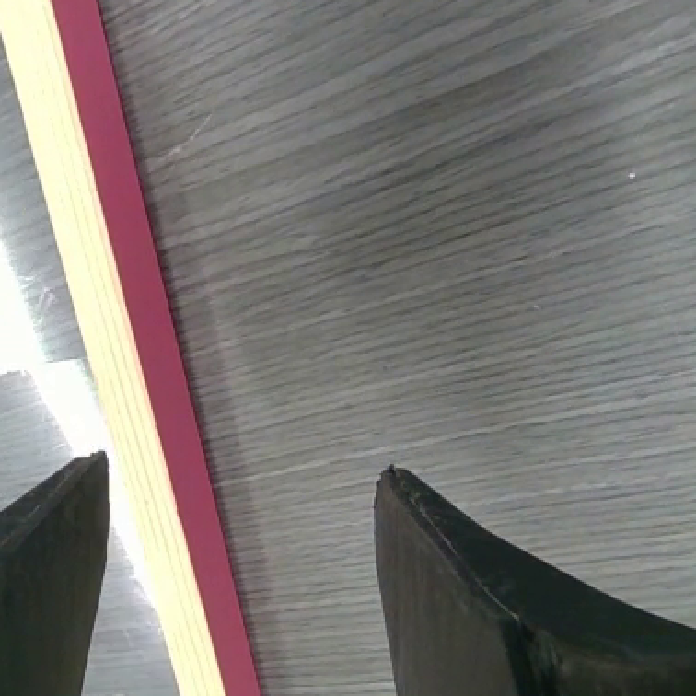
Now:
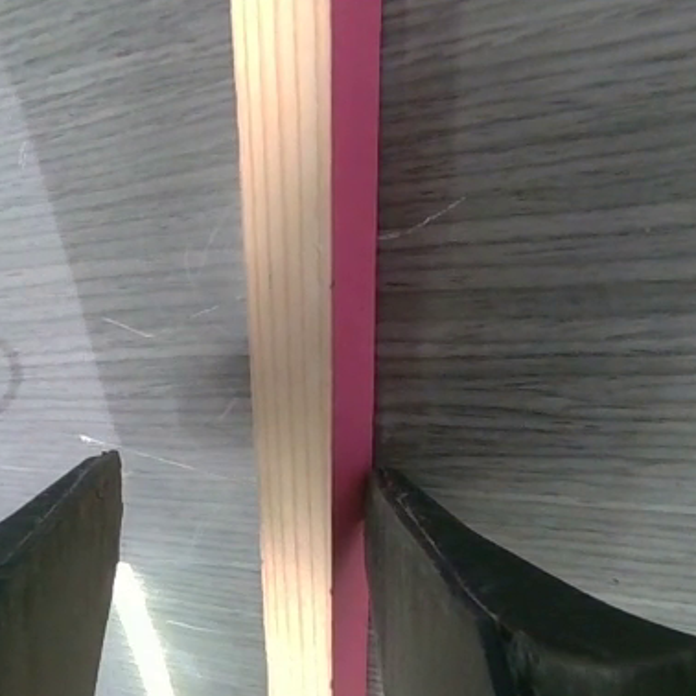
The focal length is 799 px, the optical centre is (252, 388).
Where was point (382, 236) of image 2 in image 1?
[172, 152]
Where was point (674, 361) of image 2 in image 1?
[370, 185]
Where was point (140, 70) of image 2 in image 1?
out of view
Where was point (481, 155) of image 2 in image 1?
[218, 78]
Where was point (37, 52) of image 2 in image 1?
out of view
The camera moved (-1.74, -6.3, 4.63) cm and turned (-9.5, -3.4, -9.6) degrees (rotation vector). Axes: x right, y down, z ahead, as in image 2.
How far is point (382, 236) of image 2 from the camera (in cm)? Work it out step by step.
Match in image 1: (172, 152)
Lens distortion: small
With the camera's turn undone = (172, 152) rotated by (9.5, 3.4, 9.6) degrees = (270, -6)
Parallax in y = -6 − 236 = -242 px
Pixels from centre = -6 − 388 = -394 px
Depth = (focal length × move down − pixels from centre × move ahead) ÷ parallax = (799 × (-6.3) − (-394) × 4.63) ÷ (-242) = (-5033.7 − (-1824.22)) ÷ (-242) = -3209.48 ÷ (-242) = 13.3 cm
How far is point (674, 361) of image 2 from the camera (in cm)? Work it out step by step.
Match in image 1: (370, 185)
Lens distortion: small
With the camera's turn undone = (370, 185) rotated by (9.5, 3.4, 9.6) degrees = (473, 62)
Parallax in y = 62 − 361 = -299 px
Pixels from centre = 62 − 388 = -326 px
Depth = (focal length × move down − pixels from centre × move ahead) ÷ parallax = (799 × (-6.3) − (-326) × 4.63) ÷ (-299) = (-5033.7 − (-1509.38)) ÷ (-299) = -3524.32 ÷ (-299) = 11.8 cm
